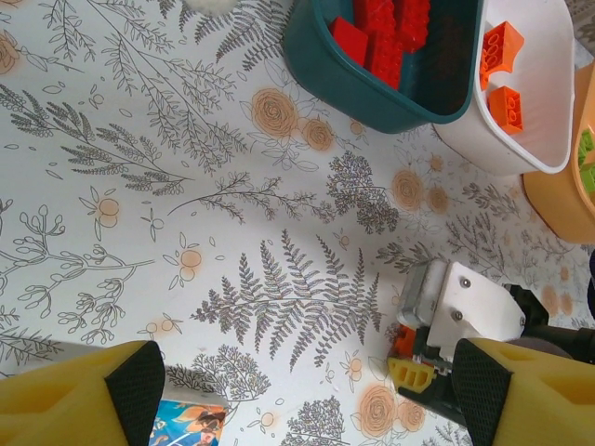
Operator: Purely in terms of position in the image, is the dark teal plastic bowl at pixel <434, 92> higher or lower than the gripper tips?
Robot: Higher
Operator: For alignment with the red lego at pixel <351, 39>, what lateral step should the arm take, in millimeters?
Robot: Right 38mm
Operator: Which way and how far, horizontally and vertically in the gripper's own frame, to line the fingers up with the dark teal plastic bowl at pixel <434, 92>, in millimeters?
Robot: Right 121mm, then up 36mm
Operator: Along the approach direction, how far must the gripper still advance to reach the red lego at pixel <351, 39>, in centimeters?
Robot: 25.3cm
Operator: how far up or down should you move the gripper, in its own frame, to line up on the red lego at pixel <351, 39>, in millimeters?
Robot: Up 79mm
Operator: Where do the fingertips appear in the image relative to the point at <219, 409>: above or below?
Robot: Above
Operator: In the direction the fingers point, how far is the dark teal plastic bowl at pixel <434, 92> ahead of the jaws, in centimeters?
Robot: 28.5cm
